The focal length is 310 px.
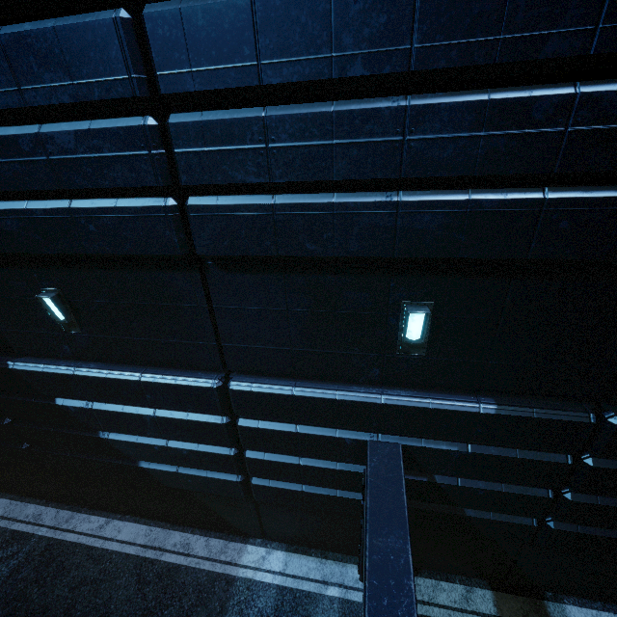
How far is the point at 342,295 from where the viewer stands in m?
4.49

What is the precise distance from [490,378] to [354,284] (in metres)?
2.58

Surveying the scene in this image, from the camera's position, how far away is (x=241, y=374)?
5738 millimetres

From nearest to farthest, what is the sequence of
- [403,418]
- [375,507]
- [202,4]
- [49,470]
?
1. [202,4]
2. [375,507]
3. [403,418]
4. [49,470]

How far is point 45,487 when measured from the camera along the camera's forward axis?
9398mm

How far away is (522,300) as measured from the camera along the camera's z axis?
4059 millimetres

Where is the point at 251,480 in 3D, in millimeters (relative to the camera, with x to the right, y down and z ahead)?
(-1290, 3870, 6938)

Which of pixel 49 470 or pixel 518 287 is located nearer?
pixel 518 287

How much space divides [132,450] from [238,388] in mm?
3731

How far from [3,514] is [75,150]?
1202cm

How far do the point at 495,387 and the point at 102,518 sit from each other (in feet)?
37.4

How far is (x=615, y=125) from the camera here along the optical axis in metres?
2.90

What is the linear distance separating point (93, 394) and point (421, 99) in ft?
24.7

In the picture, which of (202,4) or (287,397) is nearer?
(202,4)

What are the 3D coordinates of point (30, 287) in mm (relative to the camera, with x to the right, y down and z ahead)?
(-4973, -371, 5516)

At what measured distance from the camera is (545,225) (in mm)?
3398

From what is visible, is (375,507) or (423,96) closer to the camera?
(423,96)

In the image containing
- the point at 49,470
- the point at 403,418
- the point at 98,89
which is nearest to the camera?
the point at 98,89

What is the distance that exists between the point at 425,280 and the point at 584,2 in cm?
278

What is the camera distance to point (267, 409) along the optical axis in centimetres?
563

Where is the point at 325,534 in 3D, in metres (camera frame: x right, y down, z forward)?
(0.43, 5.73, 7.82)

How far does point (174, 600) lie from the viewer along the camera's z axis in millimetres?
7547

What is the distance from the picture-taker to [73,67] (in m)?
3.47
